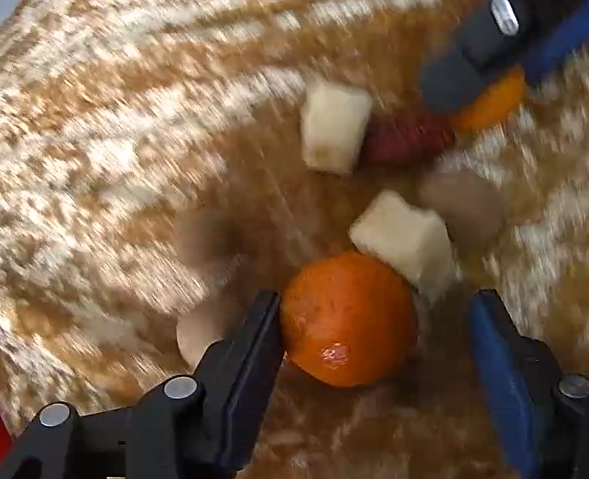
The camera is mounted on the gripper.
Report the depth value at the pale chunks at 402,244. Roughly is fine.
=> Relative to the camera, the pale chunks at 402,244 sits at a depth of 11 cm.
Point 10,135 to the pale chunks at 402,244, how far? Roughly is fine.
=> The distance separating point 10,135 and the pale chunks at 402,244 is roughly 18 cm.
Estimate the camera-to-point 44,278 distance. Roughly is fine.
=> The camera sees point 44,278 at a depth of 14 cm.
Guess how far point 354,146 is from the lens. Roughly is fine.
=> From where the picture was taken, point 354,146 is about 13 cm away.
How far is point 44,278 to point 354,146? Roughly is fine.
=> The distance from point 44,278 to point 354,146 is 12 cm.
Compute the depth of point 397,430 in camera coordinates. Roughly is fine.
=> The estimated depth of point 397,430 from the camera is 10 cm.
